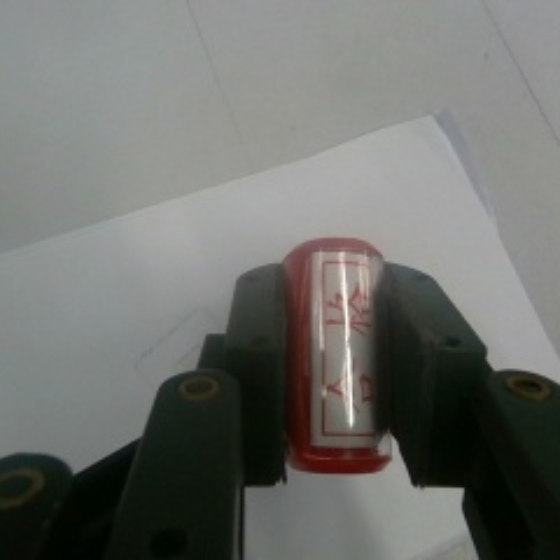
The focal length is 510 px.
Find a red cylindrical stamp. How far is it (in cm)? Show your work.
Location: (332, 267)
Endpoints: (331, 238), (340, 471)
Span in pixels = √((340 − 331)² + (471 − 238)²) = 233 px
Actual span ≈ 4.4 cm
Depth = focal length × actual span / span in pixels = 510 × 4.4 / 233 = 9.6 cm
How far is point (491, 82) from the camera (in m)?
0.16
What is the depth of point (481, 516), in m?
0.07
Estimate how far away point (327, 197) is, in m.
0.14
